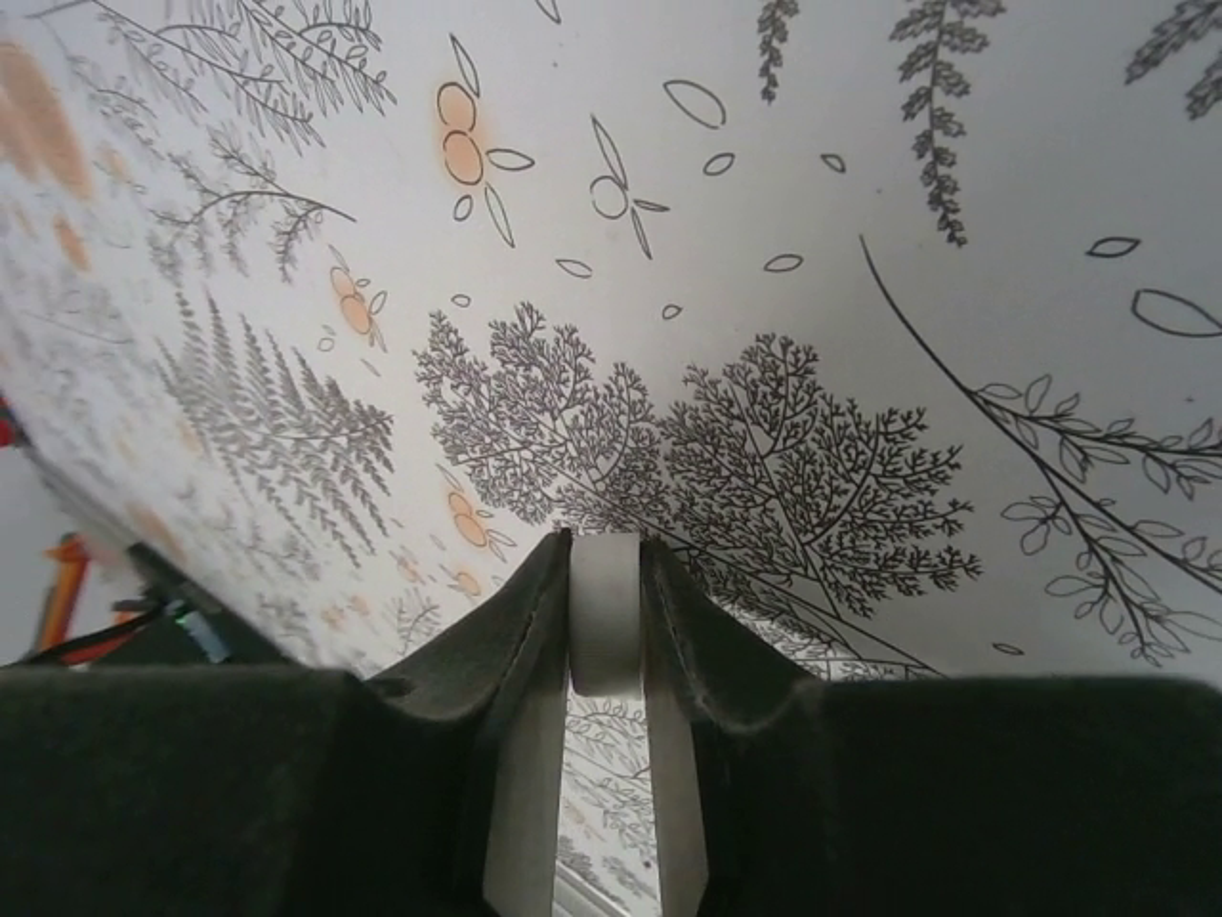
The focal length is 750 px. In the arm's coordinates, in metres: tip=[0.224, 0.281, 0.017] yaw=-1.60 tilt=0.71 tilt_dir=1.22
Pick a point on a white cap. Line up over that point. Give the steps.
White cap: pixel (608, 621)
Spot straight below the gripper: (625, 535)
Offset right in the picture ≈ 0.013 m (as if seen from straight overhead; perspective puts the point's pixel left of the landing spot)
Offset up in the picture ≈ 0.002 m
Picture right, in the arm's axes = (cos(yaw), sin(yaw)) = (cos(-1.60), sin(-1.60)) = (-0.029, -1.000)
Picture up, in the arm's axes = (-sin(yaw), cos(yaw)) = (1.000, -0.029)
Move = offset right * picture right + offset up * picture up = 0.013 * (-0.029, -1.000) + 0.002 * (1.000, -0.029) = (0.002, -0.013) m
New position = tip + move = (0.224, 0.281) + (0.002, -0.013) = (0.226, 0.268) m
Length of the move = sqrt(0.002^2 + (-0.013)^2) = 0.013 m
Lined up to begin with (within 0.02 m)? 0.013 < 0.02, so yes
